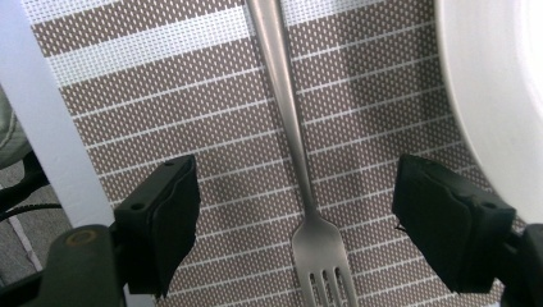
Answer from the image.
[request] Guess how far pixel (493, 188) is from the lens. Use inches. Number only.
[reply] 3.4
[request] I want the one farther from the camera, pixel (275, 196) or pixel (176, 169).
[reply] pixel (275, 196)
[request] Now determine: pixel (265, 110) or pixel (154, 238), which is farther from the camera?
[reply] pixel (265, 110)
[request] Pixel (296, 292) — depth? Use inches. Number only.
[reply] 5.4
